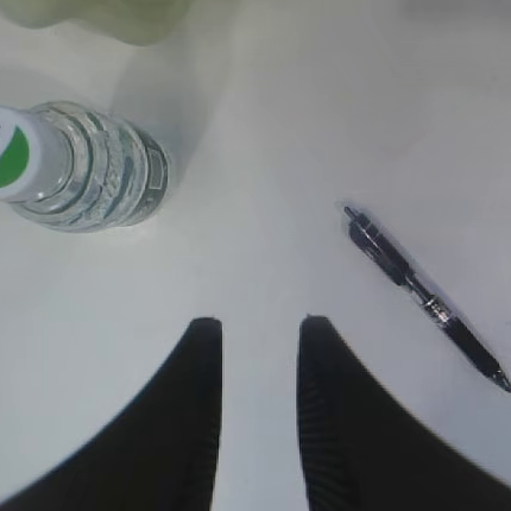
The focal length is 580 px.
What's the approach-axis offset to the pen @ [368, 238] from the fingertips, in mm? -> 225 mm
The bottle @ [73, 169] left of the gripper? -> yes
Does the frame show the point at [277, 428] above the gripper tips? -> no
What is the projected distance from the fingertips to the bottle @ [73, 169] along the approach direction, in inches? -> 4.1 in
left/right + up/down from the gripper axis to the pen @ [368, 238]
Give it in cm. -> right by 6.9 cm, down by 7.3 cm
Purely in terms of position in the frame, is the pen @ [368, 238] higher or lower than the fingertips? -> higher
